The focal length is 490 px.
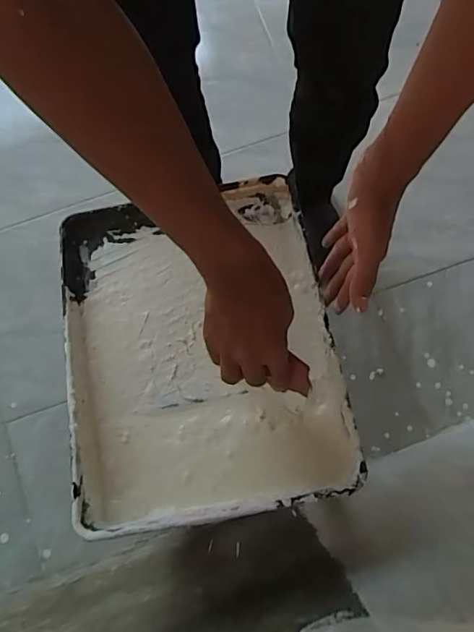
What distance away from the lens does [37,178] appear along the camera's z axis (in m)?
1.04

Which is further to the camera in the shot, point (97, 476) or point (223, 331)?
point (97, 476)

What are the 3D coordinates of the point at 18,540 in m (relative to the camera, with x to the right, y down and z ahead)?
(-0.415, 0.426, 0.932)

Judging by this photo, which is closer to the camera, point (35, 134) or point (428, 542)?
point (428, 542)

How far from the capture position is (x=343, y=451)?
509 millimetres

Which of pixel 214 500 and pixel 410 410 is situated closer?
pixel 214 500

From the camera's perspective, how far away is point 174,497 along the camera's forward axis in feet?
1.66

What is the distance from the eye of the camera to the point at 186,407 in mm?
537

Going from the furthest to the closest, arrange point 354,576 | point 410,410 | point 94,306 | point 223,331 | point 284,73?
point 284,73 → point 410,410 → point 94,306 → point 354,576 → point 223,331

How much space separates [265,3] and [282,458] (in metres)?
1.02

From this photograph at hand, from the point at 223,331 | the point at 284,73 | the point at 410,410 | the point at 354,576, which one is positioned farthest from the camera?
the point at 284,73

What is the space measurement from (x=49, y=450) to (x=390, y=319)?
0.73m

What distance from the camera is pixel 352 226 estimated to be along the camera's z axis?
39.2 centimetres

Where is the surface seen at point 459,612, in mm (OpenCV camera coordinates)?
(161, 214, 354)

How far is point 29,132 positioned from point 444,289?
93.5cm

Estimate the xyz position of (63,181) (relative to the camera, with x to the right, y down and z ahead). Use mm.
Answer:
(-365, -283, 1035)

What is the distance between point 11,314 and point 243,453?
69.7cm

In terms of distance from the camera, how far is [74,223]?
0.57m

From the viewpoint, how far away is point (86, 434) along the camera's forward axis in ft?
1.71

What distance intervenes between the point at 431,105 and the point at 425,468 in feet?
1.92

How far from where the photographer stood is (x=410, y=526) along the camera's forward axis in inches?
22.25

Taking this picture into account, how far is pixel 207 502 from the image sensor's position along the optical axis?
1.653 feet

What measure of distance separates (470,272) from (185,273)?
2.305 feet
